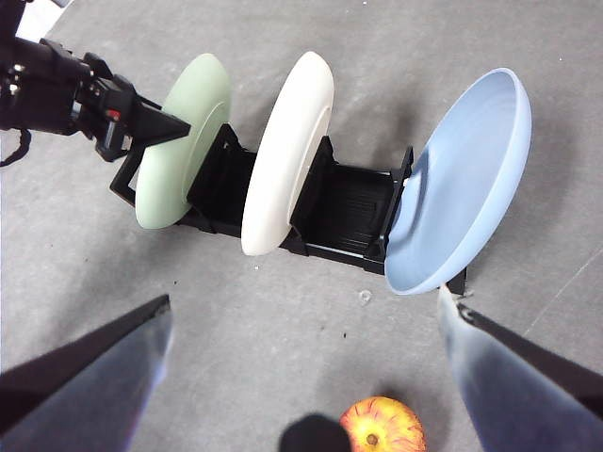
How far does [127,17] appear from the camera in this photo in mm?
787

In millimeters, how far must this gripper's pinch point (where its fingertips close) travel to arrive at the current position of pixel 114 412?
60

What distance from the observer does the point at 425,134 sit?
49.7cm

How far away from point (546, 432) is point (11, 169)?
80.8 cm

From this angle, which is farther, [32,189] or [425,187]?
[32,189]

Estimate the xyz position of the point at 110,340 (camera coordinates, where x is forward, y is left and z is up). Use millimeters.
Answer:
(96, 44, -26)

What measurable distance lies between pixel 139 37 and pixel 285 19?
27.3 centimetres

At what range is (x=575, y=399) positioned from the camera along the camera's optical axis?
78 mm

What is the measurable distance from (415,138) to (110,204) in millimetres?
417

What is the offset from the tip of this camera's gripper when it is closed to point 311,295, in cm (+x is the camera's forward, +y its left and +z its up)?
(31.6, -0.3, -4.9)

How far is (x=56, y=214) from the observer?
24.09 inches

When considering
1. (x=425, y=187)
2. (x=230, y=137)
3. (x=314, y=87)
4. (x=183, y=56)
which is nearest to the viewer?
(x=314, y=87)

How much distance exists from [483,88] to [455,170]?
69 mm

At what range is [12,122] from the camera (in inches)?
12.41

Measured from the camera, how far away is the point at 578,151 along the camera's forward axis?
43.4 cm

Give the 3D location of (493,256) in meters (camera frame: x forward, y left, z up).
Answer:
(0.414, -0.179, -0.031)

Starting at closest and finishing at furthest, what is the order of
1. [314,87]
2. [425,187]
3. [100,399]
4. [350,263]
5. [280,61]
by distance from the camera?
[100,399] < [314,87] < [425,187] < [350,263] < [280,61]

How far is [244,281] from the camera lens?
479 mm

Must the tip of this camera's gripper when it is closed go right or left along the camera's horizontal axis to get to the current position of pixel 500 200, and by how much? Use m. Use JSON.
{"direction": "right", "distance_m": 0.114}

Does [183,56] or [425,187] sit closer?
[425,187]

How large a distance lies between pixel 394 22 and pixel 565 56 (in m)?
0.222

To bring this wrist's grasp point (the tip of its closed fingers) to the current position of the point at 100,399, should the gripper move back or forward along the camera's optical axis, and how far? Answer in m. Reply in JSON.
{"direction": "back", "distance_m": 0.042}

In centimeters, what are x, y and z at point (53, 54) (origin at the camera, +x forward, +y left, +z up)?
(32.0, 19.2, 12.8)

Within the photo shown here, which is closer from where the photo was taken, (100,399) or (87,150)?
(100,399)

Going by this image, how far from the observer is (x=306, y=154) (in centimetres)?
36.7

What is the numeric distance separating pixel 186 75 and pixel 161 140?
0.072m

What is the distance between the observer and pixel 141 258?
0.535 m
